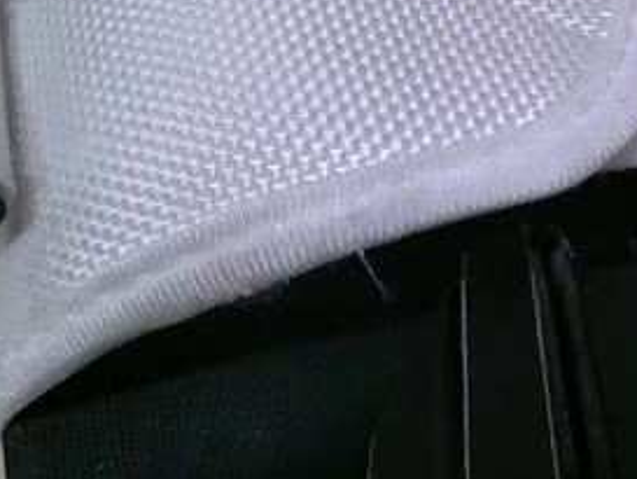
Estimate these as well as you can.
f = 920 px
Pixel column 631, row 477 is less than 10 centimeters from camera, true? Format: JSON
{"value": true}
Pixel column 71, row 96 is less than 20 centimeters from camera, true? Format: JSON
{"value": true}
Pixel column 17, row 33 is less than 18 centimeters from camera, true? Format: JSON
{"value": true}
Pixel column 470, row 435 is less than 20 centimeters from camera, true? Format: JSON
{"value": true}
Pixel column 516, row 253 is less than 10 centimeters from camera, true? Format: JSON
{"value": true}
